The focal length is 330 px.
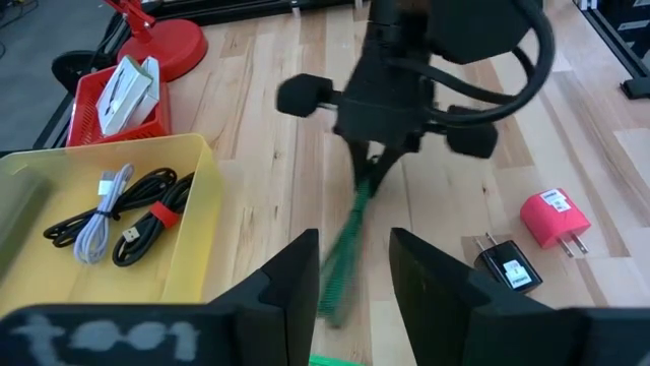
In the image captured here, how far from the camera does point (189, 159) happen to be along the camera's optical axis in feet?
1.21

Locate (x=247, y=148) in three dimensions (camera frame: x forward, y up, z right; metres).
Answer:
(0.414, 0.047, -0.101)

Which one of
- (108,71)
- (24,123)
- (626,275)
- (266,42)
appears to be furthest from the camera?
(24,123)

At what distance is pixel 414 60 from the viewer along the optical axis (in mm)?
228

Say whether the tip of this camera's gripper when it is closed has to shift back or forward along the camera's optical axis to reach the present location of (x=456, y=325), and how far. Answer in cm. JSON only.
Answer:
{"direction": "back", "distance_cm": 4.7}

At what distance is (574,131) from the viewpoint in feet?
1.16

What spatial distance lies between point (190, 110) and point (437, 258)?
471 mm

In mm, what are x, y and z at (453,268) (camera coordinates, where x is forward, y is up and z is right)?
(74, -19, 29)

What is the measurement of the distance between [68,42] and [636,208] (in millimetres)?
3414

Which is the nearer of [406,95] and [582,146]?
[406,95]

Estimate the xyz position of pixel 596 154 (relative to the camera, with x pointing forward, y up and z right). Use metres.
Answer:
(0.335, 0.033, 0.278)

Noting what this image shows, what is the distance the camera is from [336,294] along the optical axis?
29.5 cm

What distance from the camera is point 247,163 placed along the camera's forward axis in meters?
0.40

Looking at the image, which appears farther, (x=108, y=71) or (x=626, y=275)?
(x=108, y=71)

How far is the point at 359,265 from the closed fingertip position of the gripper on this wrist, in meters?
0.21

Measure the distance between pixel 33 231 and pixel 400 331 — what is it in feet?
1.41

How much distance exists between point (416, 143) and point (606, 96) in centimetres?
27.2

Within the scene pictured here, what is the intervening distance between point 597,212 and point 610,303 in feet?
0.28

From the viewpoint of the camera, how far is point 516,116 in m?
0.38

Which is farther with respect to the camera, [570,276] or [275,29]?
[275,29]

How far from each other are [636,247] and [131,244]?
469 mm

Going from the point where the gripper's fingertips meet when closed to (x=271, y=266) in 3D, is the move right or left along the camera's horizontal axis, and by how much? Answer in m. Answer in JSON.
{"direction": "left", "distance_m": 0.023}

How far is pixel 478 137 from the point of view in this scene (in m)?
0.25

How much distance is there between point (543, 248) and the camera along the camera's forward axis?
11.41 inches

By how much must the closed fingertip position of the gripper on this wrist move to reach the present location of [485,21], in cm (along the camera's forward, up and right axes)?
(6.4, 10.7, 7.4)

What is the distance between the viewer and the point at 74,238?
0.36m

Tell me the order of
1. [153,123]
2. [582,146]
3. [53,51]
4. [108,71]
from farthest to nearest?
[53,51]
[108,71]
[153,123]
[582,146]
